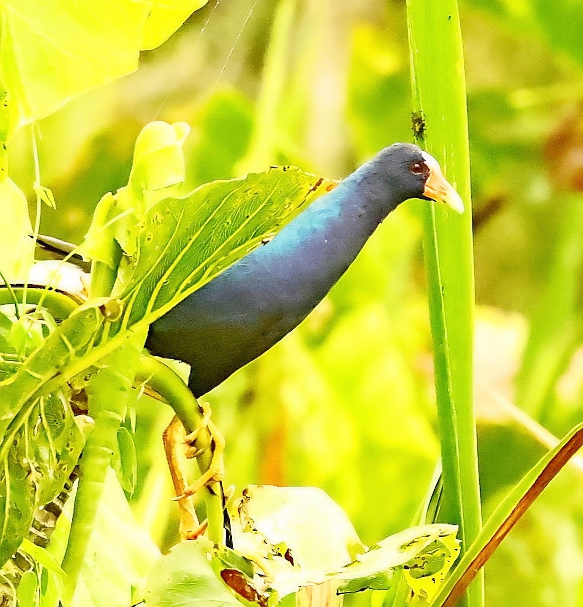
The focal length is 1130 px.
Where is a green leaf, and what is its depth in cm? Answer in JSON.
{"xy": [333, 544], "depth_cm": 81.2}
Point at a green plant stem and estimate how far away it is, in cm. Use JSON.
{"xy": [98, 449], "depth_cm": 69.9}
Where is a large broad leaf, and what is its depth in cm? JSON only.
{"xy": [207, 235], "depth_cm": 68.4}
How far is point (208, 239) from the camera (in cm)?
68.6
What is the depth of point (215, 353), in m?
0.783
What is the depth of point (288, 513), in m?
0.812
